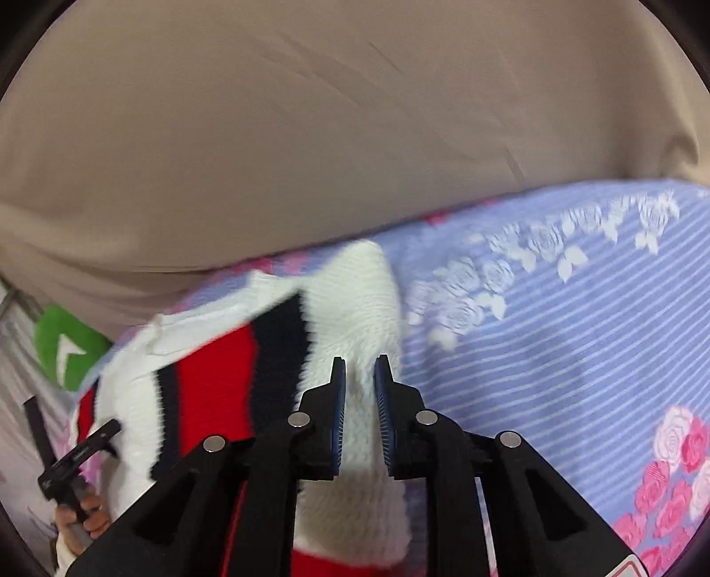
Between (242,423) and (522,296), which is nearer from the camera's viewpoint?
(522,296)

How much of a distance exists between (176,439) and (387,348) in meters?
0.184

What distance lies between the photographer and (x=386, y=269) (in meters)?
0.169

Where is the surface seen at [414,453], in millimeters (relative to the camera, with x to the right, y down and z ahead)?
(17, 45, 68)

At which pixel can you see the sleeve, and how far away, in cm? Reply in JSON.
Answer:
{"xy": [360, 302], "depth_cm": 15.8}

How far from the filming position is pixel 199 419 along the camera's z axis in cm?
16.4

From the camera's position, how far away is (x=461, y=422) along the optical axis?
0.329 ft

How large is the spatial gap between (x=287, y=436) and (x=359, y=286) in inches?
4.26

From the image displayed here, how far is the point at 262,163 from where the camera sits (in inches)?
6.62

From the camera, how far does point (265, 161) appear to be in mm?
166

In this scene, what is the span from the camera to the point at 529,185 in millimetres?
163

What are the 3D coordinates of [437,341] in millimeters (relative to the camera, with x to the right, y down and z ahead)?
(40, 21, 127)

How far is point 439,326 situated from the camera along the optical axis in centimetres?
13.1

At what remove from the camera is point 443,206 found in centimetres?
19.7

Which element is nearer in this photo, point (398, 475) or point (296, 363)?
point (398, 475)

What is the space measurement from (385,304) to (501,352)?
67 millimetres

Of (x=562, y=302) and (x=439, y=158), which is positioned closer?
(x=562, y=302)

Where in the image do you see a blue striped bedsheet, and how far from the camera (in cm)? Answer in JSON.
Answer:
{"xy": [577, 333], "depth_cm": 8.9}

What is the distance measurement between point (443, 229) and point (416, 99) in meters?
0.087
